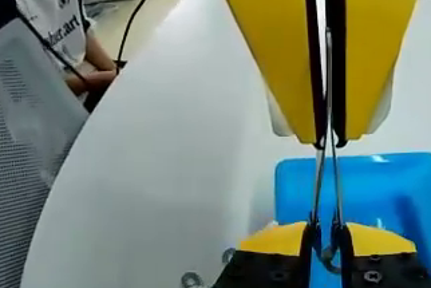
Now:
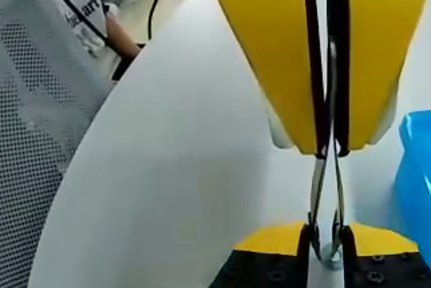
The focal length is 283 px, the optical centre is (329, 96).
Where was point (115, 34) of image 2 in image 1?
[94, 51]
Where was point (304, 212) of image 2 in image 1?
[218, 224]
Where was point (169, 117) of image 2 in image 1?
[131, 145]
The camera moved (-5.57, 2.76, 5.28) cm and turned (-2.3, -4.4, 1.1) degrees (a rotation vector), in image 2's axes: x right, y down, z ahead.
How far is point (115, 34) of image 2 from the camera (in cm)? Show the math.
Match in image 1: (94, 51)
Lens distortion: too large to triangulate
Depth by eye ≈ 62.0 cm
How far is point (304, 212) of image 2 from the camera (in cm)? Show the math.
Match in image 1: (218, 224)
Lens distortion: too large to triangulate
Depth by eye ≈ 15.1 cm
